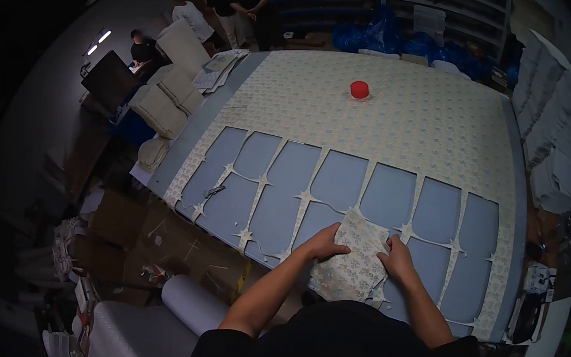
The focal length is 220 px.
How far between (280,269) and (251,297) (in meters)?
0.100

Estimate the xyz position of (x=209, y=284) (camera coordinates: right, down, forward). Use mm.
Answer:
(-639, 903, 1604)

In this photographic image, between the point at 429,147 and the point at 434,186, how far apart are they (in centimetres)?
16.3

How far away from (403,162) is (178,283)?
1696mm

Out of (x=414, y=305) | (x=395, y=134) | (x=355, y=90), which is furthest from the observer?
(x=355, y=90)

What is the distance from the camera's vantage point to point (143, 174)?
3.675 feet

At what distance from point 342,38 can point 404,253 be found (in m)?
2.802

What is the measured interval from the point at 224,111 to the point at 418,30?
102.00 inches

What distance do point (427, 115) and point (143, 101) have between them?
139.7 centimetres

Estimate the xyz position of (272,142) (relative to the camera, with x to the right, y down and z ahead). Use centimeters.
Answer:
(-5.3, -15.3, 90.4)

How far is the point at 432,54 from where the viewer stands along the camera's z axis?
1777mm

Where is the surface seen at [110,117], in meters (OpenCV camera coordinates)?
(-2.121, -0.750, 1.920)

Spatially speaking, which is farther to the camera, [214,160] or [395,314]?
[214,160]

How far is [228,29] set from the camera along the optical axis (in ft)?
9.493

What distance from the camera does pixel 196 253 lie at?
1.788 m

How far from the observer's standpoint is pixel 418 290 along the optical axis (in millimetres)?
392

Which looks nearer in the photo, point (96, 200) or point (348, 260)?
point (348, 260)

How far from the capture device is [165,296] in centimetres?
128.0

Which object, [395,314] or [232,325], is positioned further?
[395,314]

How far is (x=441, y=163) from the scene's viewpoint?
0.637 m

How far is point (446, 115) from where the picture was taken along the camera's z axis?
715 millimetres

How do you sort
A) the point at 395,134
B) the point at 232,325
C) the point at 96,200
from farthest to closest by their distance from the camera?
the point at 96,200
the point at 395,134
the point at 232,325

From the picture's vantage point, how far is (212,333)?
308 mm
